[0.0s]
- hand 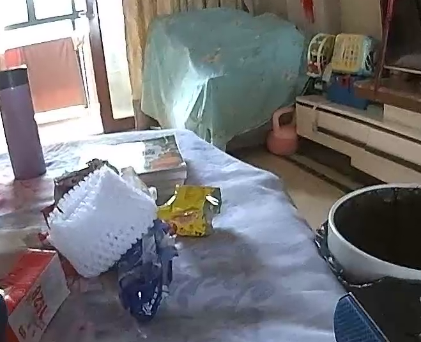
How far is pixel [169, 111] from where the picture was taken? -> 235.2 cm
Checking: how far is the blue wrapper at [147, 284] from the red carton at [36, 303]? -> 9.2 cm
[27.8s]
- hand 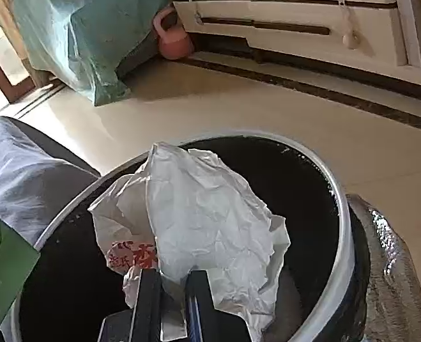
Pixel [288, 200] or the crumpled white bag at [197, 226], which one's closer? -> the crumpled white bag at [197, 226]
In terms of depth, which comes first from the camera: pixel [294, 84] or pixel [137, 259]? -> pixel [137, 259]
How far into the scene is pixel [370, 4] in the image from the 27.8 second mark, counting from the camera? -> 93.0 cm
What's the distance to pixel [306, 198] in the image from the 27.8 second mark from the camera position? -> 22.6 cm
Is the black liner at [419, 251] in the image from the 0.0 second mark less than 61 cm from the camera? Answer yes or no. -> yes
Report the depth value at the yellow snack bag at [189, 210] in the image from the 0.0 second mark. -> 39.1 cm
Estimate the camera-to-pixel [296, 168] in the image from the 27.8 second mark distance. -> 22.9 cm
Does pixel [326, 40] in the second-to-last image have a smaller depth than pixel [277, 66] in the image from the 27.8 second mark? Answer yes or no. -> no
